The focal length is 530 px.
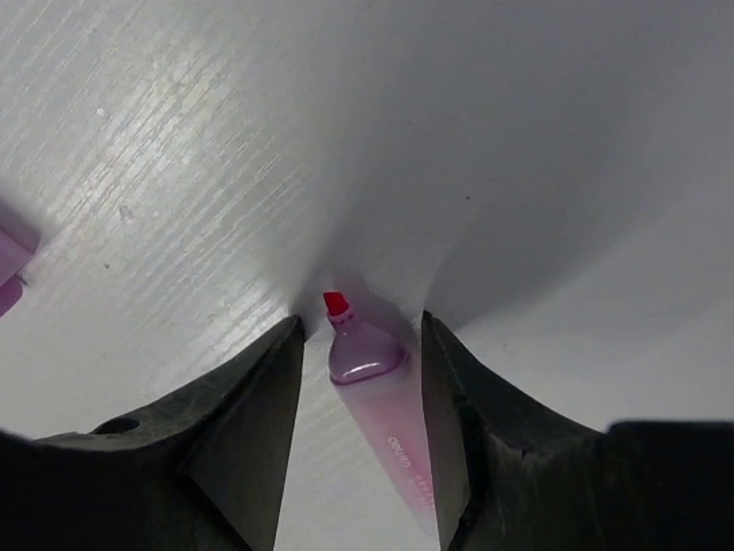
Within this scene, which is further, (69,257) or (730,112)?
(69,257)

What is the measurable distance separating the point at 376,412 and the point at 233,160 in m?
0.083

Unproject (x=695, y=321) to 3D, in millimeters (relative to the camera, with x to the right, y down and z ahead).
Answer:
(93, 13, 147)

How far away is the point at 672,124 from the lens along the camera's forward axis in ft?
0.384

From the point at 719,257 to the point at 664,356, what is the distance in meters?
0.034

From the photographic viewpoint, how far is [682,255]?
0.444 ft

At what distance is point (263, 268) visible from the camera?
0.463 feet

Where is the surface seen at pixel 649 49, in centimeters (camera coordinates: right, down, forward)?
(6.0, -4.8, 10.9)

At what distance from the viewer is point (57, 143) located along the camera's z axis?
0.407 ft

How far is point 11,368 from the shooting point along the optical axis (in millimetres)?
163

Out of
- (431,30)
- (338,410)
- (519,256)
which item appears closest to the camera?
(431,30)

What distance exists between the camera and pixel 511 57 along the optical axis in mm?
111

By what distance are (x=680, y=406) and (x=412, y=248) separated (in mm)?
104

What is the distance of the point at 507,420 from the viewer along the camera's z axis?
0.078 m

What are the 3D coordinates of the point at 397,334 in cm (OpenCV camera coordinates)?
(0.9, 1.7, 15.1)

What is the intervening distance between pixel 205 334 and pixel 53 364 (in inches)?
1.98

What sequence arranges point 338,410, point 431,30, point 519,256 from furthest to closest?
point 338,410 > point 519,256 > point 431,30

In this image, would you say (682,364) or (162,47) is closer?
(162,47)

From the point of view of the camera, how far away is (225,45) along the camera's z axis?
0.111m

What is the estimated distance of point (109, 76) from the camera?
0.116 metres

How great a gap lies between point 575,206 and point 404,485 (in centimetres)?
11.0

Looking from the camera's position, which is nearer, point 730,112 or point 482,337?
point 730,112

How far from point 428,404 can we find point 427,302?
3.0 centimetres
